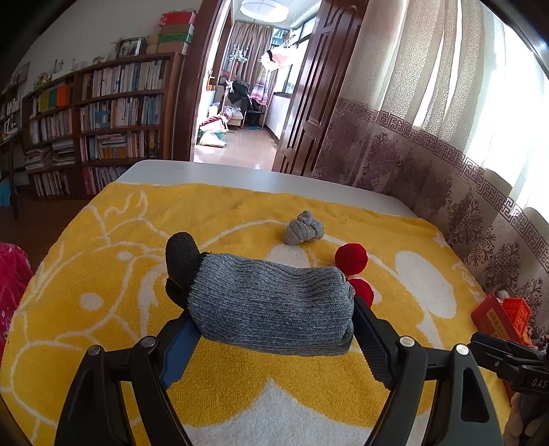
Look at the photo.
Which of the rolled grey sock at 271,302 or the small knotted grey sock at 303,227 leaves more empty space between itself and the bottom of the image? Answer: the small knotted grey sock
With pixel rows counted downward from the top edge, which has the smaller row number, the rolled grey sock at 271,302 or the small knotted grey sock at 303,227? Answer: the small knotted grey sock
